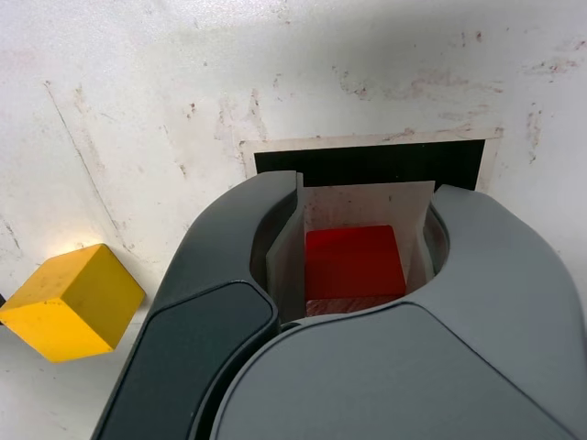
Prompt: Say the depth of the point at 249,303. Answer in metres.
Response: 0.071 m

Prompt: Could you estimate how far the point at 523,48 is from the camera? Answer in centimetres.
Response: 12.7 cm

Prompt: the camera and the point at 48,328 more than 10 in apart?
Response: no

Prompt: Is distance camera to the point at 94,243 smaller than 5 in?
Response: no

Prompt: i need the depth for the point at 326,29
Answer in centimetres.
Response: 12.7 cm

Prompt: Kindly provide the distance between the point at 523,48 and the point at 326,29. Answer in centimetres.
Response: 7.1 cm

